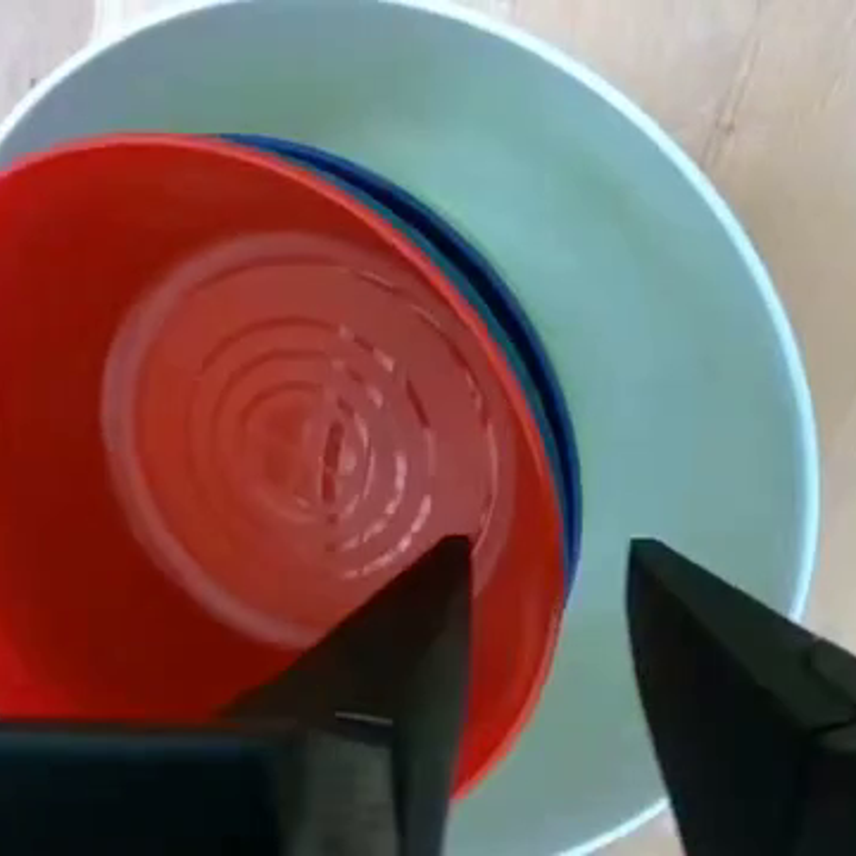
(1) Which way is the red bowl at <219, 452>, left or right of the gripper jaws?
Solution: left
